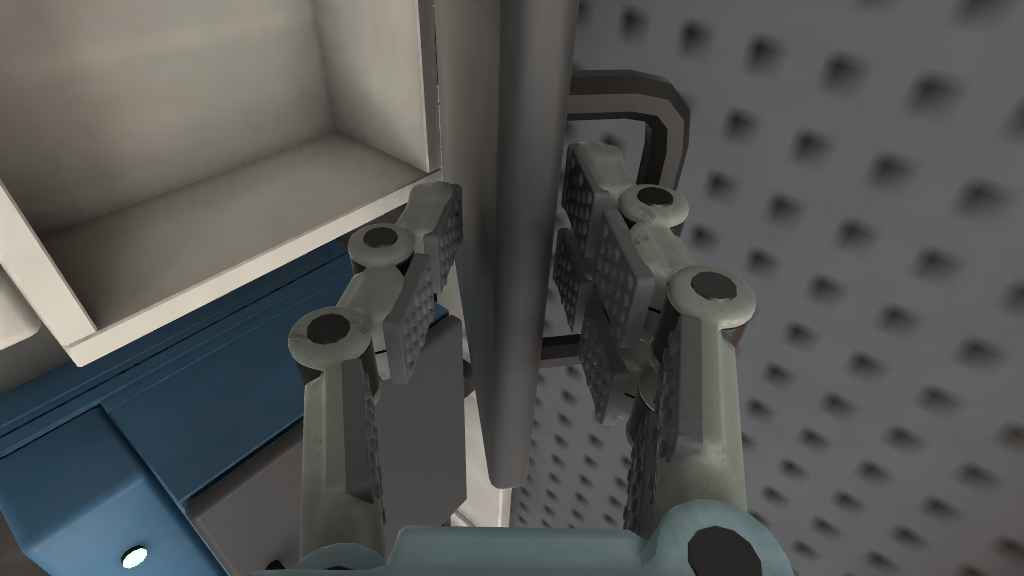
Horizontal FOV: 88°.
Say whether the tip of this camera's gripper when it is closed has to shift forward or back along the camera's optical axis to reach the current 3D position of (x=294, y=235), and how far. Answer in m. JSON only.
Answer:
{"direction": "forward", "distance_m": 0.119}

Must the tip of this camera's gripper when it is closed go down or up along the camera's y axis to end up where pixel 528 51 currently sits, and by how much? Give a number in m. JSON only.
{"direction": "up", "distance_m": 0.023}

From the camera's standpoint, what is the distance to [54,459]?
29.4 centimetres

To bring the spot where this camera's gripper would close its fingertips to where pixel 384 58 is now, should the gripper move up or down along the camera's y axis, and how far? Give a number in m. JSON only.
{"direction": "up", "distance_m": 0.109}

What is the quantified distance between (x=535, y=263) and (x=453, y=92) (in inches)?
3.94

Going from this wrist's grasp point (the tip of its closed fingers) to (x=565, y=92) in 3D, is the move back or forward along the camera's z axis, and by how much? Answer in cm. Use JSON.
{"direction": "back", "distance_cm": 5.2}

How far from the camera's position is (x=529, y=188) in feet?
0.340

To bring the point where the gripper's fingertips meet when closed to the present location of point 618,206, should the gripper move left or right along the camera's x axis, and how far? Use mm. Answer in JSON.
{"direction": "right", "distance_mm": 24}

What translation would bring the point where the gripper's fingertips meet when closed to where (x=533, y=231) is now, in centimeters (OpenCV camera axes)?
(0.5, 0.4, -3.5)

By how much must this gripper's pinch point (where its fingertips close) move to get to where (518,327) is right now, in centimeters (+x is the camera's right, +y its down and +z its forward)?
(0.2, 2.5, -1.7)

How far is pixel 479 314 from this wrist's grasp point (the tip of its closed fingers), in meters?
0.031

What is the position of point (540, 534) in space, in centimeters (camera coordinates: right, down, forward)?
(0.3, 2.8, 6.1)

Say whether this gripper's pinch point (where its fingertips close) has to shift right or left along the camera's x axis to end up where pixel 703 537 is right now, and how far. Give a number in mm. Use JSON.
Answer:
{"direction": "right", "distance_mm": 21}

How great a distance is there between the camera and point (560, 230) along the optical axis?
153 millimetres

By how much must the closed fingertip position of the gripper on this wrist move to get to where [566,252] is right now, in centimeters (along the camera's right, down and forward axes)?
(1.5, 0.6, 0.2)

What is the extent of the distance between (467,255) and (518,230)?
0.080m

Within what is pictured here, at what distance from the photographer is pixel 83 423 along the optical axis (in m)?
0.312

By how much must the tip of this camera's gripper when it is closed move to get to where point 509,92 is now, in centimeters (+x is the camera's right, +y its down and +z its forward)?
(0.0, -1.8, -5.3)

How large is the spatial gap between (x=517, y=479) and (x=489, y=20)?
134 mm

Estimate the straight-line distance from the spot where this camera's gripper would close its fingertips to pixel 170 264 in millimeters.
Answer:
183
